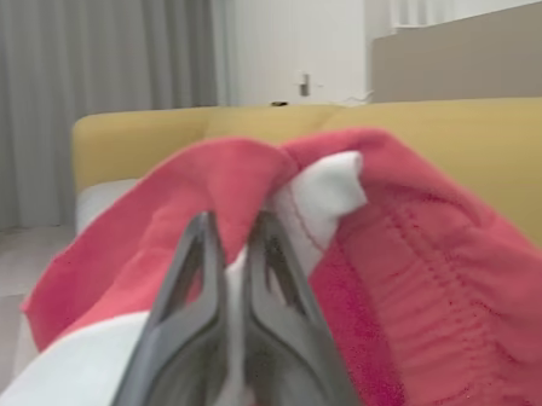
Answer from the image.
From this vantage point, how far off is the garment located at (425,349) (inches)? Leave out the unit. 4.4
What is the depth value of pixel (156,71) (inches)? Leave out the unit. 140.5
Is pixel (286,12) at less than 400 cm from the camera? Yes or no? Yes.
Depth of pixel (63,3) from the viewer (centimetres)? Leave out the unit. 332.4
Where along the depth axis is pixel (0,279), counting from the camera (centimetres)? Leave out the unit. 235.3
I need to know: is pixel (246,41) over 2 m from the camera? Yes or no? Yes.
